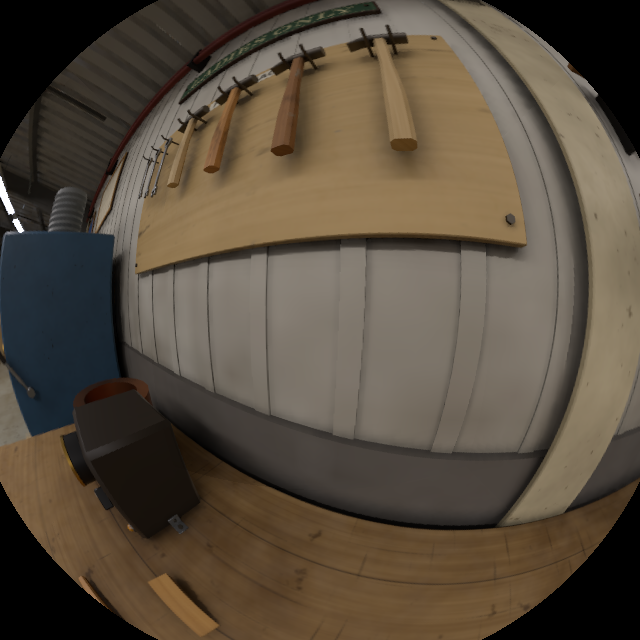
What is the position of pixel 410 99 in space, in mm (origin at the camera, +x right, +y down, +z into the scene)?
(139, -339, 185)

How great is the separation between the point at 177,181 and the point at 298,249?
1.295 ft

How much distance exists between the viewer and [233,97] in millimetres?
270

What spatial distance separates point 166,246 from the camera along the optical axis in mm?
443

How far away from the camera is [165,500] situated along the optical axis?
0.619ft

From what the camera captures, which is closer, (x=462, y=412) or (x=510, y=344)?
(x=510, y=344)

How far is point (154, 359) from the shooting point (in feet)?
1.867

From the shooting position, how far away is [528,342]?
0.191 meters

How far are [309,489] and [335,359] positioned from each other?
284 millimetres

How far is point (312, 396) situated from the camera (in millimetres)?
330

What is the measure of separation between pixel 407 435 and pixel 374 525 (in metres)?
0.185

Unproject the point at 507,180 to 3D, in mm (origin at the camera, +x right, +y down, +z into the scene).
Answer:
(239, -178, 159)

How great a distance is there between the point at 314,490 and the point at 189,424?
39.6 centimetres

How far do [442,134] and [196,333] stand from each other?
592mm

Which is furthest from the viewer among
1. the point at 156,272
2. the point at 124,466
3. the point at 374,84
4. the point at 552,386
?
the point at 156,272

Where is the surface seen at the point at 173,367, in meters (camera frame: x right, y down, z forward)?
(-0.417, 0.135, 0.508)

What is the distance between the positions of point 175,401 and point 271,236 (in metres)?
0.545

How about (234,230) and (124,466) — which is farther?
(234,230)

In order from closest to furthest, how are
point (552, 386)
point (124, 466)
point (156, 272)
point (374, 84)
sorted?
point (124, 466) → point (552, 386) → point (374, 84) → point (156, 272)

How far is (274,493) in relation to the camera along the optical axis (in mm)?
317

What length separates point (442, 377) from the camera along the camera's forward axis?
247 mm

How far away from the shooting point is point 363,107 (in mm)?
217
